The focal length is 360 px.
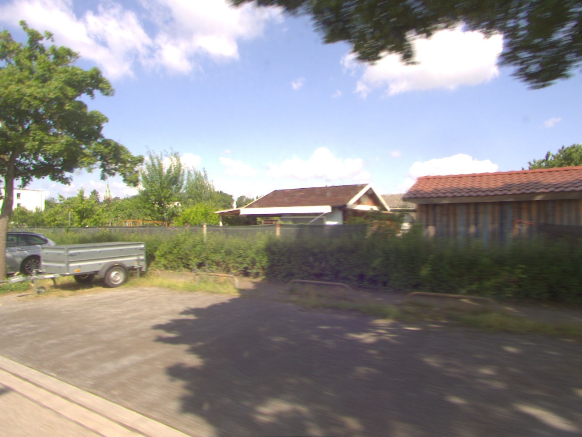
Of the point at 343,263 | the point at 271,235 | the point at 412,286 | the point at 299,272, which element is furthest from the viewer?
the point at 271,235

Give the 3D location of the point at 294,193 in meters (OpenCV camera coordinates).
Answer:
(0.15, -0.98, 14.85)

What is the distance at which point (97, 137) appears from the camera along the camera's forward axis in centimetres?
1020

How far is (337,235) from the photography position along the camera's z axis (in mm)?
10106

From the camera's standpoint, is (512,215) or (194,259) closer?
(512,215)

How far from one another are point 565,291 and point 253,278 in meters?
7.52

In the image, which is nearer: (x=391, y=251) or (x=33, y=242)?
(x=391, y=251)

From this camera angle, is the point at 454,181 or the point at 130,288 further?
the point at 454,181

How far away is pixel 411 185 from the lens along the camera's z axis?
38.9ft

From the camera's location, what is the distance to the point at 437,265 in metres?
7.89

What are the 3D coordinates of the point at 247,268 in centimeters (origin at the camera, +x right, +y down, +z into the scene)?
(-135, 150, 1106)

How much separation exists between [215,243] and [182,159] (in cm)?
950

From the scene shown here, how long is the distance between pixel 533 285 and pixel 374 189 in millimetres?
7660

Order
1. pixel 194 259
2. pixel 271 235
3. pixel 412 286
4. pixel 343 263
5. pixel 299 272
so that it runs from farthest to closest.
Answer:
pixel 194 259 → pixel 271 235 → pixel 299 272 → pixel 343 263 → pixel 412 286

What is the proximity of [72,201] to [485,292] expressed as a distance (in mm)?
29634

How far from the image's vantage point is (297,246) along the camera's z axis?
395 inches

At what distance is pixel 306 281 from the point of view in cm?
976

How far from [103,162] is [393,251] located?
28.9ft

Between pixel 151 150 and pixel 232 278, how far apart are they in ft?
41.3

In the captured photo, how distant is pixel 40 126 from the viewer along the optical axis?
8.55 meters

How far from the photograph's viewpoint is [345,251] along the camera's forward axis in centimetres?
924

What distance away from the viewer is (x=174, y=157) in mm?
19859

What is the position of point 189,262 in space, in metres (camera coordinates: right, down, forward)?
(-3.47, 1.47, 12.30)
